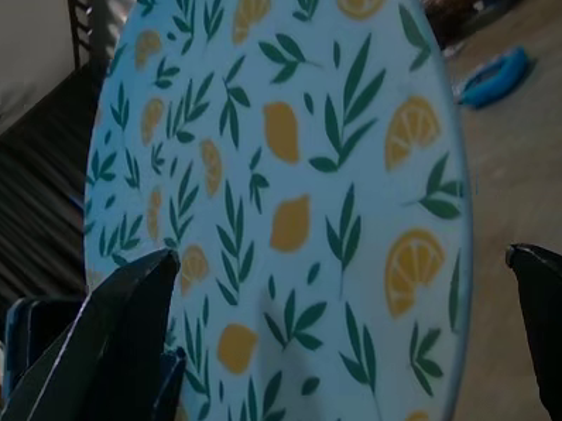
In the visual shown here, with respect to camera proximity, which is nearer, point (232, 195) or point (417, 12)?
point (417, 12)

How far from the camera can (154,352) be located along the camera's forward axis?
0.098 m

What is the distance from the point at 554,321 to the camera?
93mm

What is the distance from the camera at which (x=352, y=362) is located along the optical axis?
0.114m

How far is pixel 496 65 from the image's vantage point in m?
0.533

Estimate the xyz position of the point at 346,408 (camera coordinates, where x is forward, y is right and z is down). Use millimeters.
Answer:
(114, 13, 38)

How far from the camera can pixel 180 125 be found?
0.612 feet

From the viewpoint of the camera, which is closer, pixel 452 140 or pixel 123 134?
pixel 452 140

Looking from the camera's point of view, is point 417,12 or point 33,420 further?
point 417,12

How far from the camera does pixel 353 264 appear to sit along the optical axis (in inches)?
4.59

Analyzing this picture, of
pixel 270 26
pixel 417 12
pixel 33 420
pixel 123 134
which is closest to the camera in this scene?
pixel 33 420

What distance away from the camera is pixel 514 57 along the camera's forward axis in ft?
1.693

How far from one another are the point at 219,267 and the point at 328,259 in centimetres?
4.7

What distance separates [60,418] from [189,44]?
139 millimetres

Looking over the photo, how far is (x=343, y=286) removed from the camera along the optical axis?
0.119 meters

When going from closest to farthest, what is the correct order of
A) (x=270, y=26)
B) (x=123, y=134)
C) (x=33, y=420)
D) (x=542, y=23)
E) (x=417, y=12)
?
(x=33, y=420)
(x=417, y=12)
(x=270, y=26)
(x=123, y=134)
(x=542, y=23)

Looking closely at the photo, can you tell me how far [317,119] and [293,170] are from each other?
0.56 inches

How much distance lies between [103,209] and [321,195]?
0.420 ft

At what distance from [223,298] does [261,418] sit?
0.033 metres

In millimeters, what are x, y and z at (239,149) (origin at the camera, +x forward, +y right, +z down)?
(157, -11, -17)

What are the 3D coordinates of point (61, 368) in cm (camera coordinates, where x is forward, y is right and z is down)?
(7.5, -2.8, 2.0)

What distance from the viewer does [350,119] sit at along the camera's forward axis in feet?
0.391
